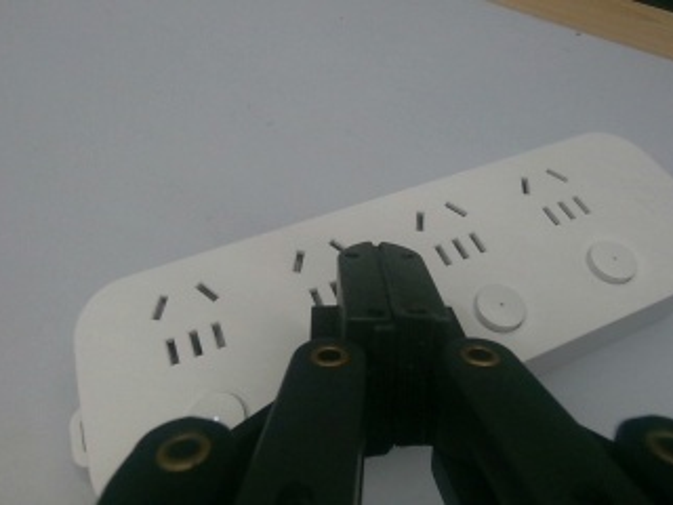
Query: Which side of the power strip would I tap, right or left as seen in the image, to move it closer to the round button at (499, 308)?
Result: left
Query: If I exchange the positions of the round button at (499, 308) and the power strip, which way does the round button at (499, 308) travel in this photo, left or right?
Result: left
